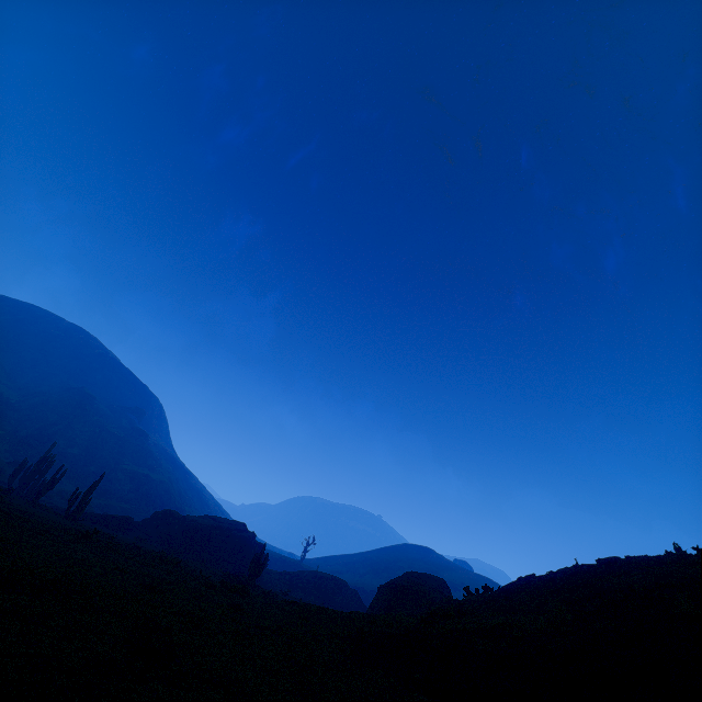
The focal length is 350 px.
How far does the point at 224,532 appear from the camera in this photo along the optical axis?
1521 inches

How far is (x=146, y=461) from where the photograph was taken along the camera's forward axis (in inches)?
3059

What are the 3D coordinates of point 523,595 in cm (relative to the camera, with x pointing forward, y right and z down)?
(1159, 570, 806)

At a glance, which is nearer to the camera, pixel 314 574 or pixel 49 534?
pixel 49 534

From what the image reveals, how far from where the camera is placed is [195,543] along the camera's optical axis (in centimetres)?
3588

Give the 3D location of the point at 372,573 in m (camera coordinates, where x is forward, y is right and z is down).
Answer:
(76.56, 4.67, 48.45)

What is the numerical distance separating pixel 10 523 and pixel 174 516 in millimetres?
32454

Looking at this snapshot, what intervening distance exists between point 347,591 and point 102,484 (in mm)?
47834

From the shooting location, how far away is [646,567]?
10.8 meters

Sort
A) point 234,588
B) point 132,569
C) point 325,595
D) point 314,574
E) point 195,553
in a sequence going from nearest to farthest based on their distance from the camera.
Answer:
point 132,569
point 234,588
point 195,553
point 325,595
point 314,574

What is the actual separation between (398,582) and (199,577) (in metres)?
13.0

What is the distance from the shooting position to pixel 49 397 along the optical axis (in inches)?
2963

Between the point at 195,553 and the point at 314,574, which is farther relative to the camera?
the point at 314,574

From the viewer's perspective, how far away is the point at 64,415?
234 ft

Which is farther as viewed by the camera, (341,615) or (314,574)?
(314,574)

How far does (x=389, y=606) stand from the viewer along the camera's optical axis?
22.0 m

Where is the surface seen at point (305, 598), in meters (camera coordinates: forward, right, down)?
(40.69, -5.28, 28.67)

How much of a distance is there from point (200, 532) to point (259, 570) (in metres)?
13.5

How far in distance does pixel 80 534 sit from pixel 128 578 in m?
9.87

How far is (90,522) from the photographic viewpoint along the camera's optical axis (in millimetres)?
33281

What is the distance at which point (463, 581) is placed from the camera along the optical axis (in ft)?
252

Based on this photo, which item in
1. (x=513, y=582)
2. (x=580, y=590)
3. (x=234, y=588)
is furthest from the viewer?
(x=234, y=588)

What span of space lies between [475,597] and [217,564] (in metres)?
30.1
